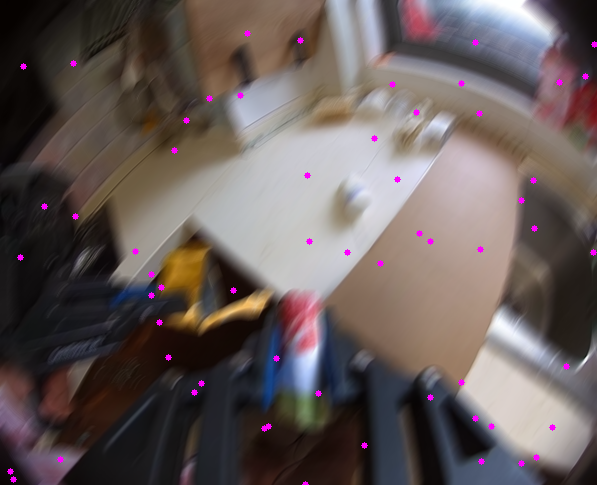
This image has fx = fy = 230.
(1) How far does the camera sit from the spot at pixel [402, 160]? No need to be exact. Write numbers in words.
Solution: Thirty-two centimetres
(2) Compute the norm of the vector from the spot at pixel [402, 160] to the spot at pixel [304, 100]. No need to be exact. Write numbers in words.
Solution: Thirty centimetres
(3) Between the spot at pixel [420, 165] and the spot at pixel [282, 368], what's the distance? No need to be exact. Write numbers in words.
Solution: Thirty-five centimetres
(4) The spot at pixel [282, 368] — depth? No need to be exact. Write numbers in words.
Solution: Nine centimetres
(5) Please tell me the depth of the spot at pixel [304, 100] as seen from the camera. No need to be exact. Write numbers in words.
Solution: Forty-six centimetres
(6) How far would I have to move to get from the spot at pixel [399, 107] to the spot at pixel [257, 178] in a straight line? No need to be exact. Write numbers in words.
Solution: Thirty-one centimetres
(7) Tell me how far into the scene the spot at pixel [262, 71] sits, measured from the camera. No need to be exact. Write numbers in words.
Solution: Thirty-three centimetres
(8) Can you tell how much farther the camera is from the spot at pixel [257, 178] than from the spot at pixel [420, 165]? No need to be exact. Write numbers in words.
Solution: Six centimetres
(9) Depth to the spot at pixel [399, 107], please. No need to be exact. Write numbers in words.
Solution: Thirty-five centimetres
